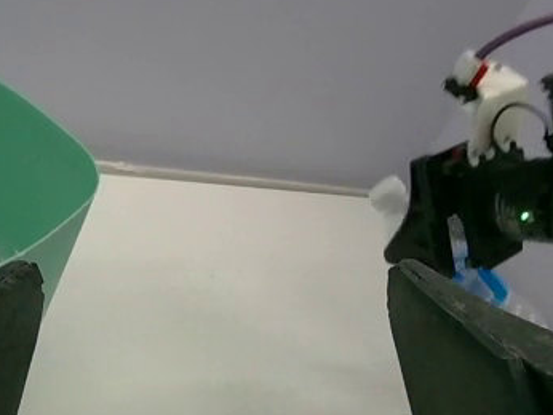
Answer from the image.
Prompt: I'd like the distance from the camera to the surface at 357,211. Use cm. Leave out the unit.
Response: 105.8

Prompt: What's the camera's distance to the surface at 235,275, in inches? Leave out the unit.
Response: 30.1

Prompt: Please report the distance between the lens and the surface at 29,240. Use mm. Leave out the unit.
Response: 385

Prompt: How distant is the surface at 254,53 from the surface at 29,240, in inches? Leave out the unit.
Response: 21.4

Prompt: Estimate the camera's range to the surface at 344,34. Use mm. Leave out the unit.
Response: 909

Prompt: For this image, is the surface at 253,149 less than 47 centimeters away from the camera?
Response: No

